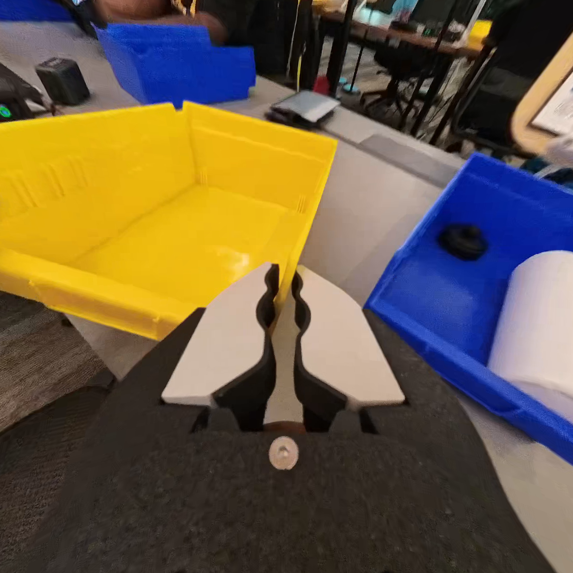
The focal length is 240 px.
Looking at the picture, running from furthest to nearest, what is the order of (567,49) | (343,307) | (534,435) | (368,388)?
(567,49)
(534,435)
(343,307)
(368,388)

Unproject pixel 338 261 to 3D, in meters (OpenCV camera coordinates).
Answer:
(0.070, -0.034, 0.323)

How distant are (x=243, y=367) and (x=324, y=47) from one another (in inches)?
197.30

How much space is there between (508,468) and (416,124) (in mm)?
2746

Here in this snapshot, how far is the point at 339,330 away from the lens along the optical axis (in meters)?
0.084

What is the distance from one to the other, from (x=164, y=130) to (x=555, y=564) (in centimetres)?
51.9

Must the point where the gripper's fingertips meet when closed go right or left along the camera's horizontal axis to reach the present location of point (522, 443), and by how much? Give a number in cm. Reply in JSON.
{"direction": "right", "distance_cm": 21.4}

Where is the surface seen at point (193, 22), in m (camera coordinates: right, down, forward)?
(-0.279, -0.790, 0.720)

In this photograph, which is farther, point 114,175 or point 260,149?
point 260,149

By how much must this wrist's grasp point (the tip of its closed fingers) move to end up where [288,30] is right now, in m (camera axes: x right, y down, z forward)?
(0.007, -1.050, 0.853)

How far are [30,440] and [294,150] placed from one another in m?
0.358

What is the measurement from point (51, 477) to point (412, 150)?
744 mm

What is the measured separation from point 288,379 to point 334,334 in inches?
6.33

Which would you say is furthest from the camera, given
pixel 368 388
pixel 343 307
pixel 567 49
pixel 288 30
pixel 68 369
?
pixel 288 30

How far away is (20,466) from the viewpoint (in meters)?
0.147

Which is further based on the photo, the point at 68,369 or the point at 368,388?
the point at 68,369

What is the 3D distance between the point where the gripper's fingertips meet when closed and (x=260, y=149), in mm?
243

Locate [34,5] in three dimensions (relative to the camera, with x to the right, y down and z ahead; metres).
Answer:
(-0.848, -0.944, 0.808)

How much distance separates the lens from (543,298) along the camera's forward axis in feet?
0.793

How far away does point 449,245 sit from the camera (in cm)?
35.4

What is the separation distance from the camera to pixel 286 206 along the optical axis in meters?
0.354

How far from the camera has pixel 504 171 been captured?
323mm

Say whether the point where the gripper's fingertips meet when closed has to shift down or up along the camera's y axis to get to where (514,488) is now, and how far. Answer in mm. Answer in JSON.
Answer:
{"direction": "down", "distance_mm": 176}

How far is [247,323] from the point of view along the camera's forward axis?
8.6cm

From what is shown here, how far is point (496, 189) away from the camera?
1.103 feet

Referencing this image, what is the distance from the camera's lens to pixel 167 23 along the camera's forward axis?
2.293ft

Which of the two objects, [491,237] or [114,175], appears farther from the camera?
[491,237]
